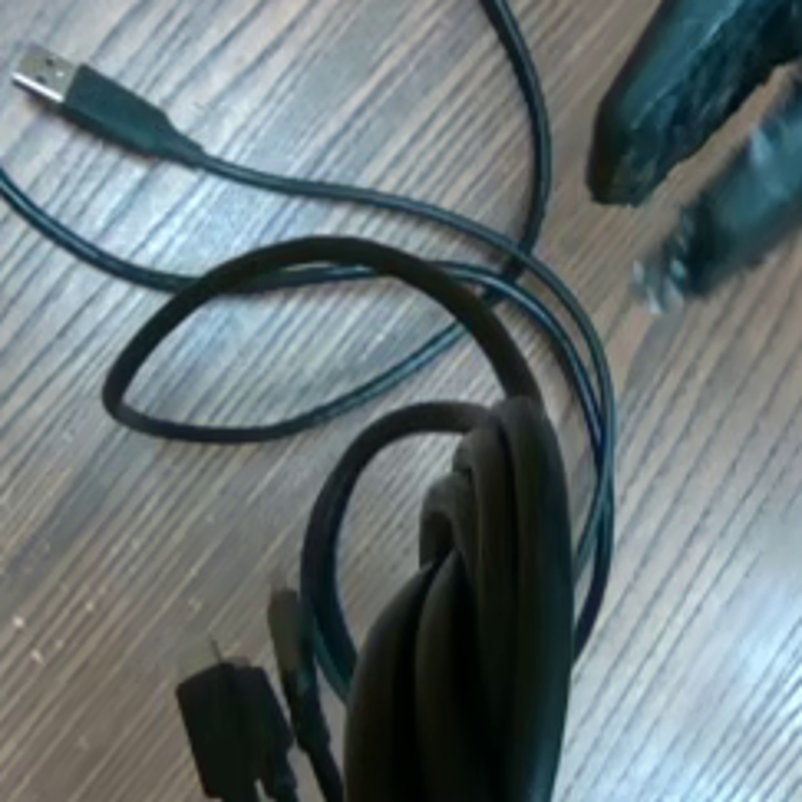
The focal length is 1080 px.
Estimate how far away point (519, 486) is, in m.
0.086
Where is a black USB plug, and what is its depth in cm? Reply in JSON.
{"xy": [70, 87], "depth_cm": 28.6}
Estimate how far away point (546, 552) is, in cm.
8.3
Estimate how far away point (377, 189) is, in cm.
30.4
